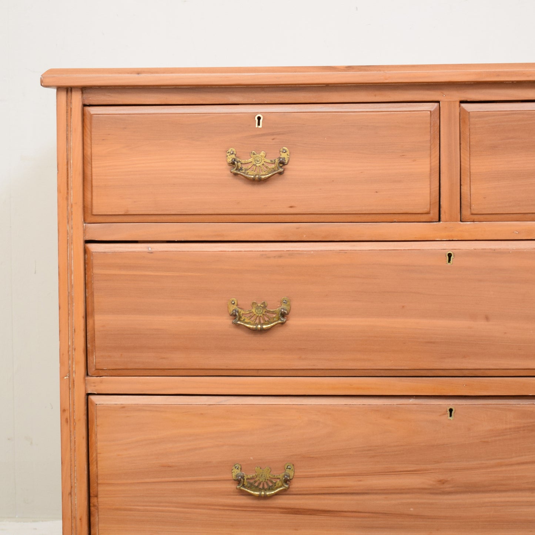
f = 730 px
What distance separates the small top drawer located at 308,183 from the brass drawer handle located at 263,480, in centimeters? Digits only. 41.8
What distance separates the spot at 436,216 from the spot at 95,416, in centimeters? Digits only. 55.1
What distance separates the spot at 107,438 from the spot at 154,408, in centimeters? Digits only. 7.9
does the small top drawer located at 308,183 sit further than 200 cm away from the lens no
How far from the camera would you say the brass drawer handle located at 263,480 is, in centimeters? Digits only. 101.2
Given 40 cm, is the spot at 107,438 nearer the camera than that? no
